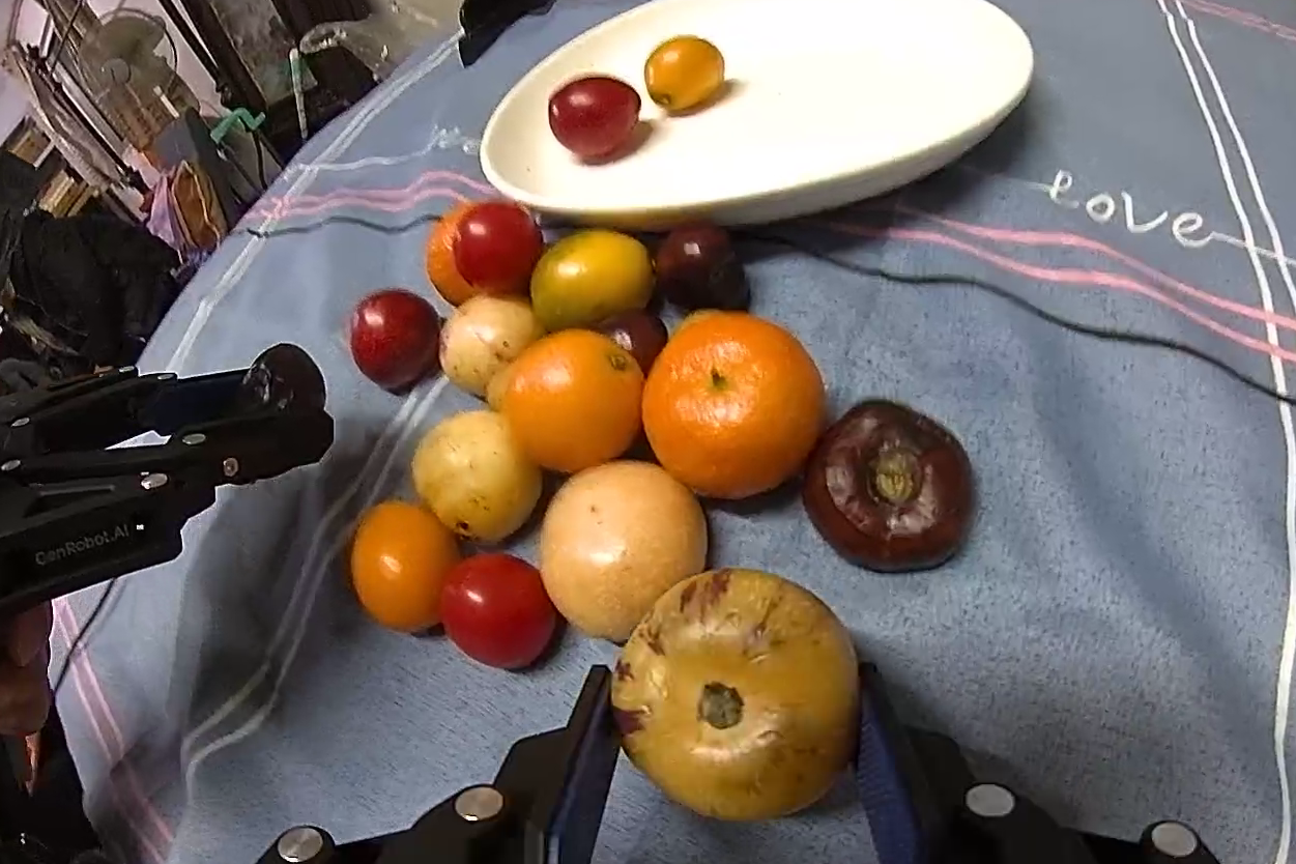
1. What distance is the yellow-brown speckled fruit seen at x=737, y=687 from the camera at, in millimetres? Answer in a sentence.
From the lens, the yellow-brown speckled fruit seen at x=737, y=687 is about 100 mm away.
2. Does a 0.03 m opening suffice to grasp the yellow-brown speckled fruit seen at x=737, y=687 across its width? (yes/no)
no
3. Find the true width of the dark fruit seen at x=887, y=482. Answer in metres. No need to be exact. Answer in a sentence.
A gripper closing on the dark fruit seen at x=887, y=482 needs an opening of about 0.04 m.
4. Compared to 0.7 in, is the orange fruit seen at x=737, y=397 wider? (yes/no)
yes
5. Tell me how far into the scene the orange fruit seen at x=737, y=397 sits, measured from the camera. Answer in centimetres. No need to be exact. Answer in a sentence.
From the lens, the orange fruit seen at x=737, y=397 is about 14 cm away.
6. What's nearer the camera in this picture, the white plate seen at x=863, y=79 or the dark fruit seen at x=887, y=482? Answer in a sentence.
Depth-wise, of the white plate seen at x=863, y=79 and the dark fruit seen at x=887, y=482, the nearer is the dark fruit.
